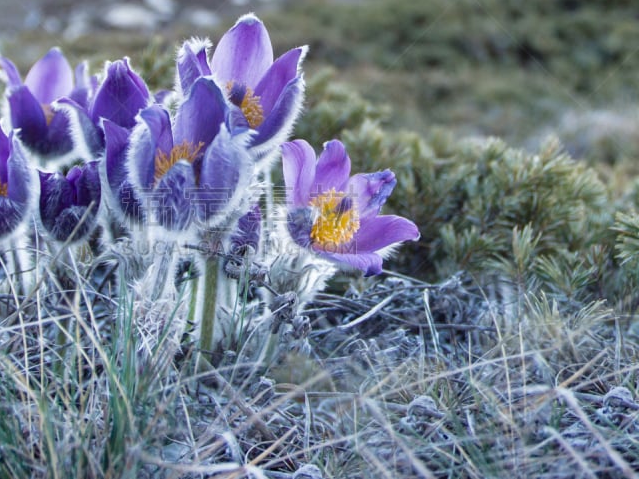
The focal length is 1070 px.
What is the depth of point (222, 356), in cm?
44.6
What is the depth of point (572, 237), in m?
0.544
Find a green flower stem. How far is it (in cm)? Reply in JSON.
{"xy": [209, 302], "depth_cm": 43.8}
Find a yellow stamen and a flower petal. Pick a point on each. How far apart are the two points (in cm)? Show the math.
Yellow stamen: pixel (333, 220), depth ≈ 43.3 cm
Flower petal: pixel (148, 145), depth ≈ 39.6 cm
Offset in the image plane ≈ 7.7 cm
Depth offset = 43.3 − 39.6 = 3.7 cm
Distance = √(offset in the image plane² + depth offset²) = √(7.7² + 3.7²) = 8.5 cm
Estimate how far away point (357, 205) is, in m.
0.441
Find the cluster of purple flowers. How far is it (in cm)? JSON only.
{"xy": [165, 158], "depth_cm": 40.9}
